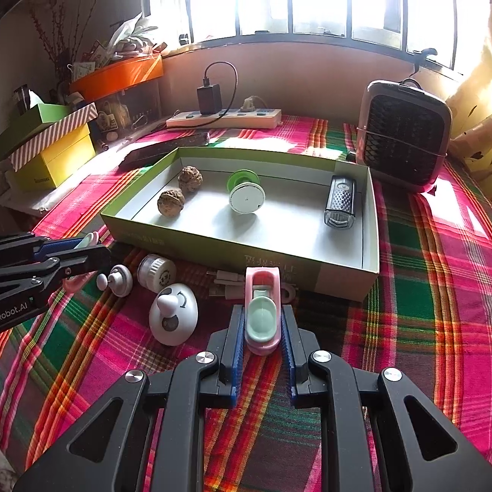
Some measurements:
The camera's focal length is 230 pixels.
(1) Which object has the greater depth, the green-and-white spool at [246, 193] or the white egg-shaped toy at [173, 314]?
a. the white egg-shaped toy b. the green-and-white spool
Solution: b
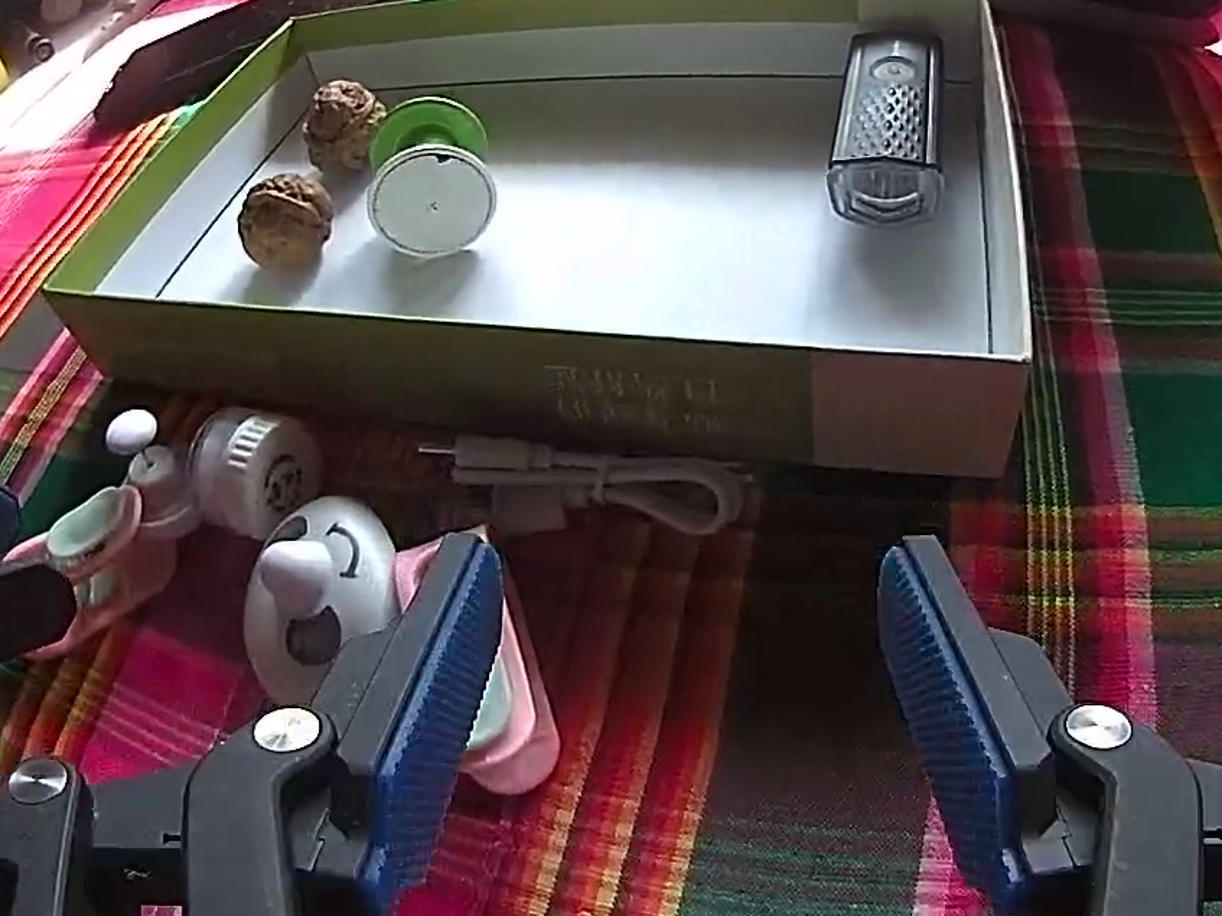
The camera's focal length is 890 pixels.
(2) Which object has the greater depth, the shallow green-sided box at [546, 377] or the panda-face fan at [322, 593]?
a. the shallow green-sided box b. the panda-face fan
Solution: a
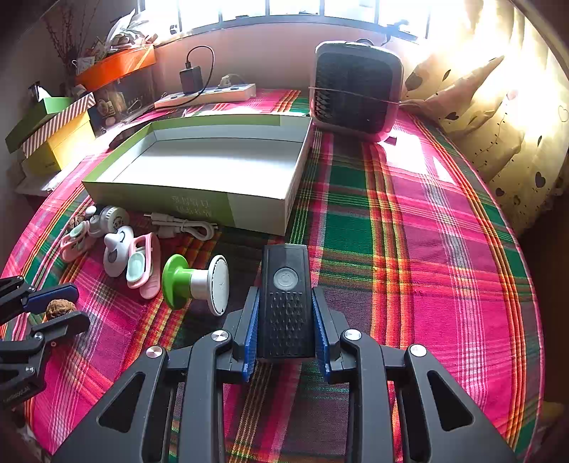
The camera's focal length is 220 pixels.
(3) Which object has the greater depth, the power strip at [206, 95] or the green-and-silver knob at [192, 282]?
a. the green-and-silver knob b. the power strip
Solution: b
